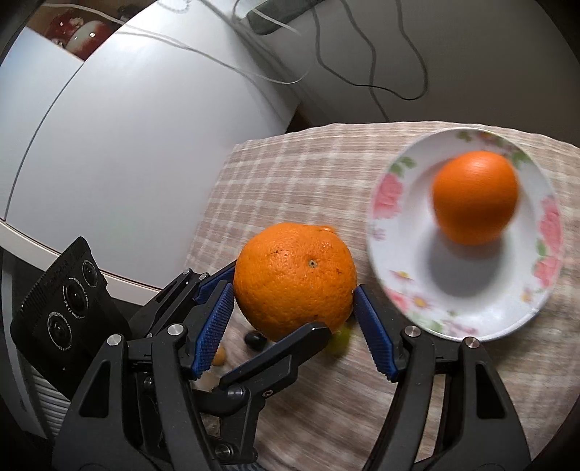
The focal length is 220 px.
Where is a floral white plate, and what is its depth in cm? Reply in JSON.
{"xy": [458, 291], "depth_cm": 13.2}
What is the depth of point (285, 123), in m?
0.58
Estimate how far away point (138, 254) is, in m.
0.35
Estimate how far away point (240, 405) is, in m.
0.07
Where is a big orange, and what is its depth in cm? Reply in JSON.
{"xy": [294, 277], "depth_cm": 10.5}
